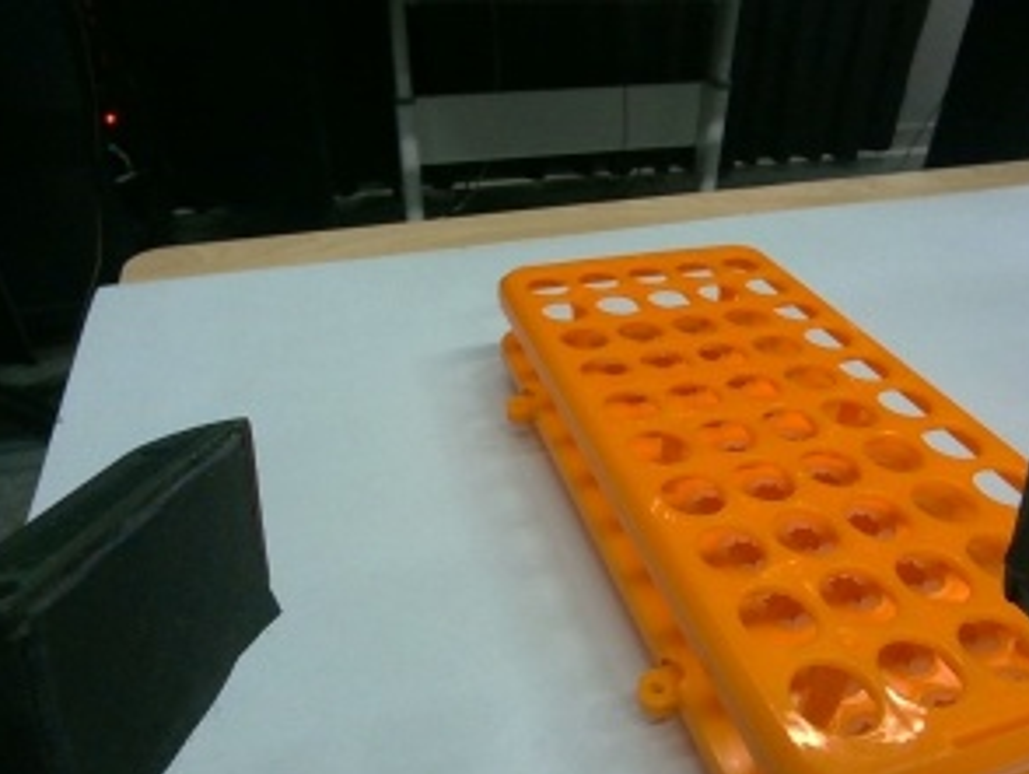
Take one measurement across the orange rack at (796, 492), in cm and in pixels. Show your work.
Physical size ~ 12.7 cm
Edge pixels: (625, 600), (992, 434)
Size in pixels = sqrt((992 - 625)**2 + (600 - 434)**2) = 403 px
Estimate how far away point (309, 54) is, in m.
1.483
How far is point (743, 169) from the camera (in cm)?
247.7
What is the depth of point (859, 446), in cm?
23.2
